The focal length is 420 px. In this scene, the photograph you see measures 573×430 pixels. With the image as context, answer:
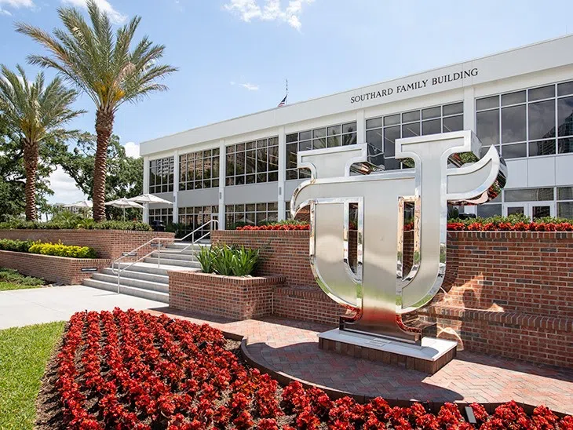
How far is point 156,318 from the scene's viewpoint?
26.0 feet

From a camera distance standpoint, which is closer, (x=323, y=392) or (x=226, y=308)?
(x=323, y=392)

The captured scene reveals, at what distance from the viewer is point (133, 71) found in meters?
17.1

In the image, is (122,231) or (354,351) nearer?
(354,351)

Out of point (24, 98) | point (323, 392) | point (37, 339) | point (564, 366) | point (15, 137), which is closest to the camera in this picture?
point (323, 392)

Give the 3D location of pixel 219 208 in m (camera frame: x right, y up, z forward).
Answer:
(-4.55, 0.45, 28.53)

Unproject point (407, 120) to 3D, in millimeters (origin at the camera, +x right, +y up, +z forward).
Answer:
(5823, 4541, 20188)

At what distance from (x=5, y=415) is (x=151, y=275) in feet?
29.9

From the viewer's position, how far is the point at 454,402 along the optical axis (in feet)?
13.7

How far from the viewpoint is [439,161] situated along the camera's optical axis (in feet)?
17.6

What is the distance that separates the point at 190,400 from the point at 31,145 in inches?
976

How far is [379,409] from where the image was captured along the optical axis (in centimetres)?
397

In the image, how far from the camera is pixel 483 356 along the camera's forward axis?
5.84 m

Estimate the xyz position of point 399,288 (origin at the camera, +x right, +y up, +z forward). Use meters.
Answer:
(1.50, -0.97, 5.56)

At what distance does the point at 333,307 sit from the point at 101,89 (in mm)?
14478

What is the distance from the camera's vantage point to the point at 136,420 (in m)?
3.85

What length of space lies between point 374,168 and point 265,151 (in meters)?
20.5

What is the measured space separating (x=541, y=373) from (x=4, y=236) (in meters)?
25.2

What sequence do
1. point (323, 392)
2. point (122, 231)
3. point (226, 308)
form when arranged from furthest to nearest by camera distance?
1. point (122, 231)
2. point (226, 308)
3. point (323, 392)

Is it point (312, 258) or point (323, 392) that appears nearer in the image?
point (323, 392)

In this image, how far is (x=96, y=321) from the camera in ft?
25.6

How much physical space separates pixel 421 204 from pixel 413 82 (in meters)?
15.9

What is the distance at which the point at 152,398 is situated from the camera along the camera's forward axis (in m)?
4.27
